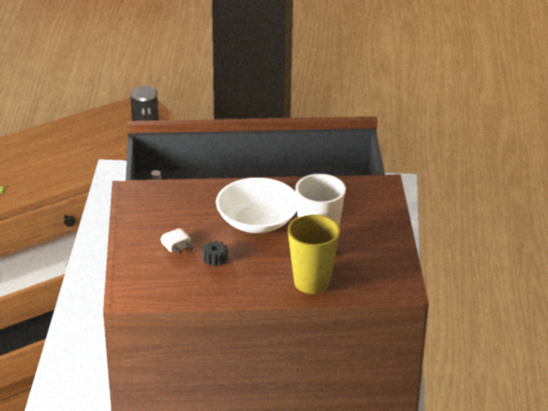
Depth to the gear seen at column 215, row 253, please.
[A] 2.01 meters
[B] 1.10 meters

[A]

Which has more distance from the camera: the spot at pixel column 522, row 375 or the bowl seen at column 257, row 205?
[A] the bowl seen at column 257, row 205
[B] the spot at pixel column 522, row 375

[B]

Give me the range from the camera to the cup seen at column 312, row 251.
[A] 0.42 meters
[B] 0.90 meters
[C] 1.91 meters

[C]

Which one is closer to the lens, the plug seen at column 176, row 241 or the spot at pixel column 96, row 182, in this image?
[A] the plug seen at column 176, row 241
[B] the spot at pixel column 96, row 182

[A]

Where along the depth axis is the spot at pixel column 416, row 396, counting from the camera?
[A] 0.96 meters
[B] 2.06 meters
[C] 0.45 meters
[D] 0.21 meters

[B]

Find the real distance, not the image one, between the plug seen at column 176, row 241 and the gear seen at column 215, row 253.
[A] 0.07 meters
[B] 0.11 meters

[A]

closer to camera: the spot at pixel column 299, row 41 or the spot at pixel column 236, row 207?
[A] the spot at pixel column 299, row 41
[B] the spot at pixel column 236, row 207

[B]

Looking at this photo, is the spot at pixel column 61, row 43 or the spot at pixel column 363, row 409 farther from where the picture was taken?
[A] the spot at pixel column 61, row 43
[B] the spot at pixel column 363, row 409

[A]

